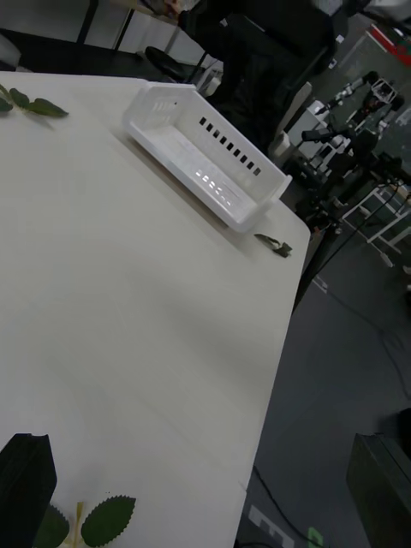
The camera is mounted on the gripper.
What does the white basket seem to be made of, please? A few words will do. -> White plastic
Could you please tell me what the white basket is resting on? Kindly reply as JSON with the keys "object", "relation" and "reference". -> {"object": "white basket", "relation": "on", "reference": "white table"}
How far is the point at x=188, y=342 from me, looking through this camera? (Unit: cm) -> Roughly 48.2 cm
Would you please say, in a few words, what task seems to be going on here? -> Possibly gathering leaves into a basket
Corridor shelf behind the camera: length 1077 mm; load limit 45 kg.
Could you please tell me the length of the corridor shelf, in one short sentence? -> The corridor shelf is 1077 mm long.
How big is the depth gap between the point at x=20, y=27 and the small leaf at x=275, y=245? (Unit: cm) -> Roughly 139.6 cm
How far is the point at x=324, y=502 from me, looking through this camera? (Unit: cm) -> Roughly 137.7 cm
